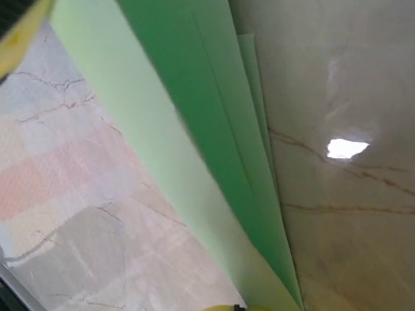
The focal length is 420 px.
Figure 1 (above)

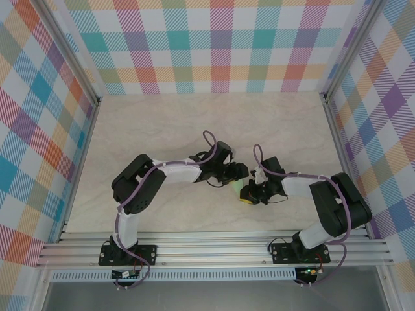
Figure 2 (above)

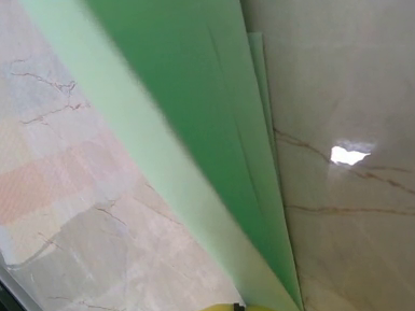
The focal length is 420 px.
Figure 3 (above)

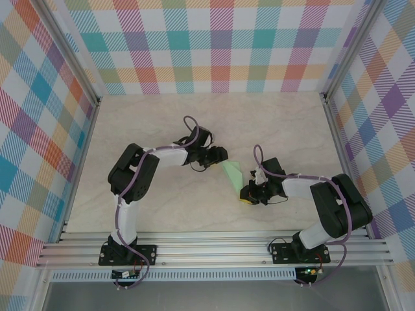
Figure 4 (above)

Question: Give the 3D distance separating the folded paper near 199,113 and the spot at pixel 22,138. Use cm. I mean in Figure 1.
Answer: about 12.7 cm

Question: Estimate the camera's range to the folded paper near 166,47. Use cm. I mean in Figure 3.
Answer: about 6.7 cm

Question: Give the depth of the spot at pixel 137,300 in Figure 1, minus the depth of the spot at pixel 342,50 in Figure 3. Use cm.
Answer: 9.7 cm

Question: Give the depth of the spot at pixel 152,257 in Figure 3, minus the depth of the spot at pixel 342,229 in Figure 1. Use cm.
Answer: 5.9 cm

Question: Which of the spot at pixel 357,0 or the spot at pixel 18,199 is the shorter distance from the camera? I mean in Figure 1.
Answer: the spot at pixel 357,0

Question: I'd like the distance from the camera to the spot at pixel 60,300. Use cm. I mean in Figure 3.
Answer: about 24.8 cm

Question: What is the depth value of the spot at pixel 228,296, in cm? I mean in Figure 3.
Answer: about 9.7 cm

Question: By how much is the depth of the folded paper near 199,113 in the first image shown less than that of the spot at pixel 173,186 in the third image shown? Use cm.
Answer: 2.5 cm

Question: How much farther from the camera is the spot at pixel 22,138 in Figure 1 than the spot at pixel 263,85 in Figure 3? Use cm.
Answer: 10.6 cm

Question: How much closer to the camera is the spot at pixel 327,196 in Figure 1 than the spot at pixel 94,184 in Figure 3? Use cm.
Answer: 7.1 cm

